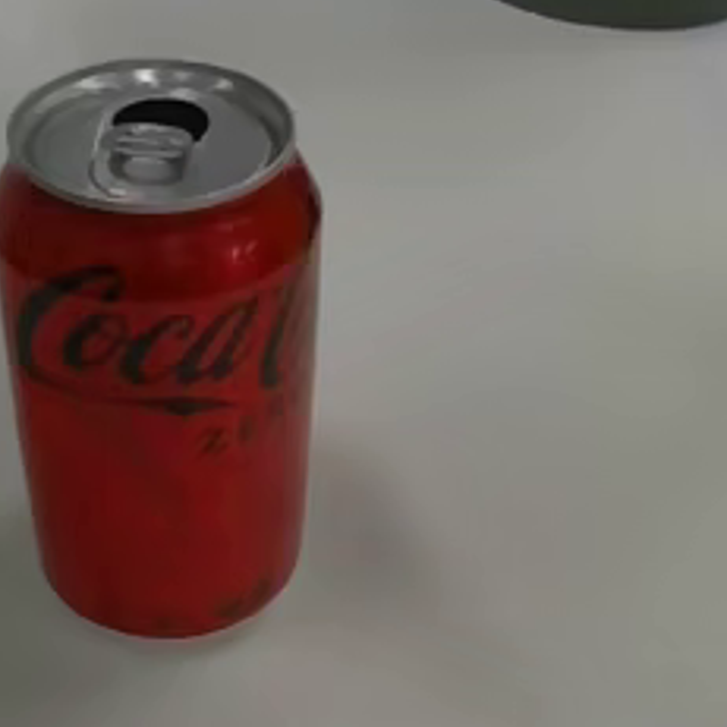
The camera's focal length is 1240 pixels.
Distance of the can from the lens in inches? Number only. 9.0
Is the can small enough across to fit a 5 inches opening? Yes.
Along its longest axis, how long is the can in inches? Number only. 5.0
